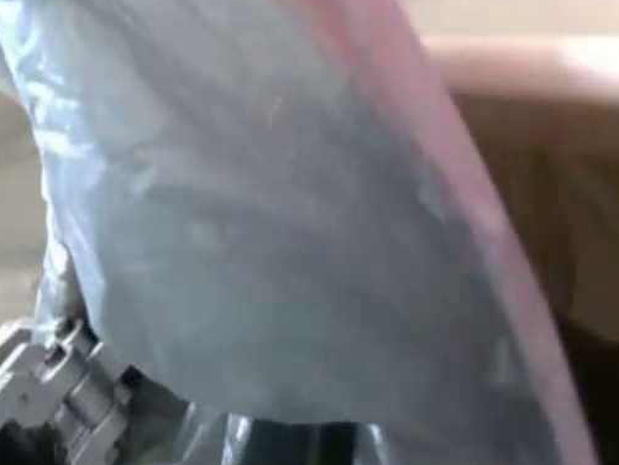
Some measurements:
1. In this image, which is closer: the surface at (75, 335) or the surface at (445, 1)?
The surface at (75, 335).
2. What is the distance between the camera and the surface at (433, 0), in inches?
About 15.2 in.
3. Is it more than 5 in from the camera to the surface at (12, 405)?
Yes.
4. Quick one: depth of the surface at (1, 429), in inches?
About 6.3 in.
